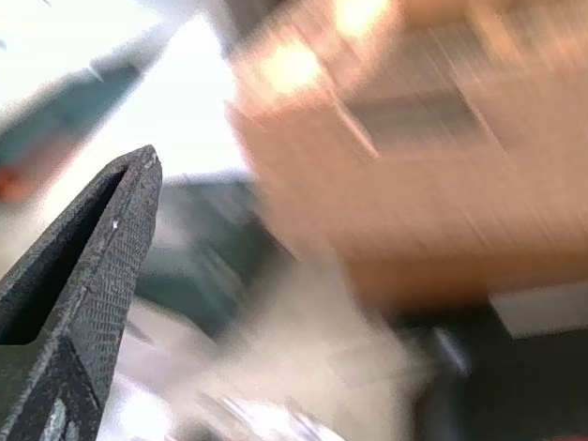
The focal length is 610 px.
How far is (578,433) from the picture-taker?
438 mm

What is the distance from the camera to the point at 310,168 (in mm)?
485

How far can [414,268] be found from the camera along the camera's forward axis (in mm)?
538

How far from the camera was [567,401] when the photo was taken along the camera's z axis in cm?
46.1

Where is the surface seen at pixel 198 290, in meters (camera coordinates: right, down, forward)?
(-0.101, 0.073, 0.666)

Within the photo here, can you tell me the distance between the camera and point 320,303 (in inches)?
25.06

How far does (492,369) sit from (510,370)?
0.047 ft

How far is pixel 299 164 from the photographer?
1.592 feet

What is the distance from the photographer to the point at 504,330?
20.95 inches

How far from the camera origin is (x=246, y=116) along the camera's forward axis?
0.47 meters

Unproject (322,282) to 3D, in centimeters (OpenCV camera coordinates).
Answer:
(3.1, 6.6, 66.0)

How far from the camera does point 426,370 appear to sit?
525mm

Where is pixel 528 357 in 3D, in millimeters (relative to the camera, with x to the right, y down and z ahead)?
(196, 114, 501)
